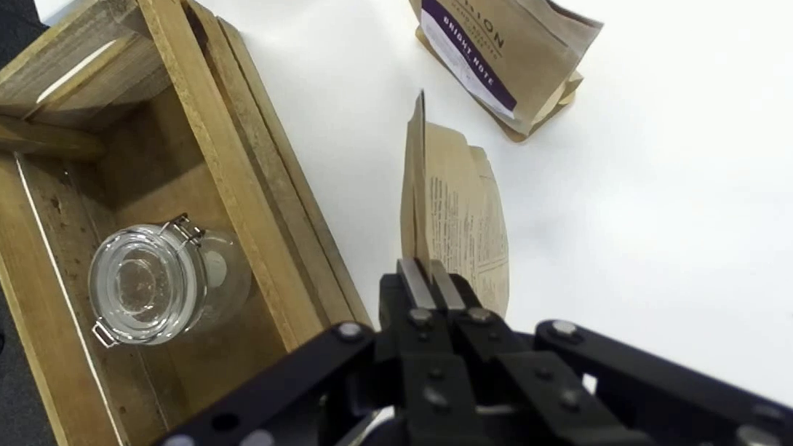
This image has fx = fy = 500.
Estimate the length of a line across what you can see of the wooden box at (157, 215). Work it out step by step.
Physical span ≈ 25.4 cm
Edge pixels: (2, 286), (293, 154)
Span in pixels = √((293 - 2)² + (286 - 154)²) = 320 px
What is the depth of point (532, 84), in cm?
26.6
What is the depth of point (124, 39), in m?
0.400
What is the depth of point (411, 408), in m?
0.087
